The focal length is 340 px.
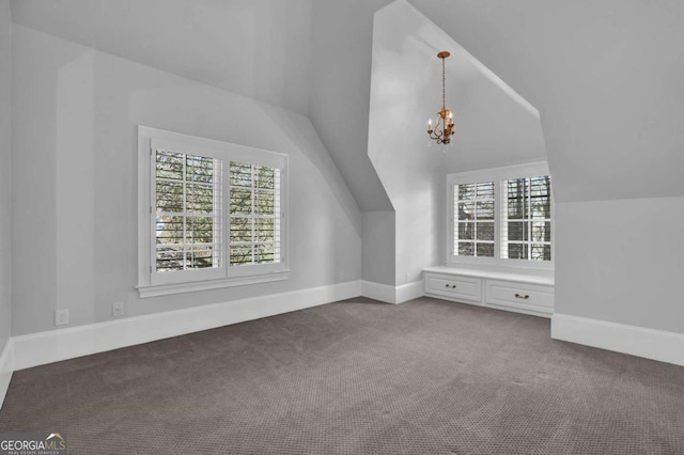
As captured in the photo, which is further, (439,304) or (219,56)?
(439,304)

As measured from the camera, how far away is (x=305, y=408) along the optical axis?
6.72ft

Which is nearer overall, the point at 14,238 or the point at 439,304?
the point at 14,238

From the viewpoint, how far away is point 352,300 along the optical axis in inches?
193

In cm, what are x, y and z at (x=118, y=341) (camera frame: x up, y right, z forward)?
(-101, -199, 301)

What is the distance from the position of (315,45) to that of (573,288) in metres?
3.65

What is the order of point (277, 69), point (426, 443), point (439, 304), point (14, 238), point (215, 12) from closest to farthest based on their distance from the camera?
point (426, 443), point (14, 238), point (215, 12), point (277, 69), point (439, 304)

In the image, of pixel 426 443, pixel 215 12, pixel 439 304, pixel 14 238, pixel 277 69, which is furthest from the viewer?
pixel 439 304

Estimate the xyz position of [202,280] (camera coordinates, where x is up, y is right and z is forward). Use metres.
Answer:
(-0.55, -1.45, 3.50)

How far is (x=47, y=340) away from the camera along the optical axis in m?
2.69

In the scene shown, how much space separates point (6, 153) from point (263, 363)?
242 centimetres

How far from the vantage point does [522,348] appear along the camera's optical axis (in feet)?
10.0

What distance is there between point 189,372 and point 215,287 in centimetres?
118

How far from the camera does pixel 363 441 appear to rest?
5.68ft

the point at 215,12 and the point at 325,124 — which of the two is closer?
the point at 215,12

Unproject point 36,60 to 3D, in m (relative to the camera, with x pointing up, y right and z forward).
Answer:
(1.31, -2.39, 2.65)

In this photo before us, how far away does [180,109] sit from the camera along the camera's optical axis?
11.1ft

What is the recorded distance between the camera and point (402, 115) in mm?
4309

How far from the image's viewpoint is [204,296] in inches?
141

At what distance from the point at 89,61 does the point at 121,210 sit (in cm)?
129

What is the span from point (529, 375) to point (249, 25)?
3908mm

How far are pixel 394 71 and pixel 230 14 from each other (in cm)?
177

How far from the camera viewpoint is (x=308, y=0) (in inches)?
133
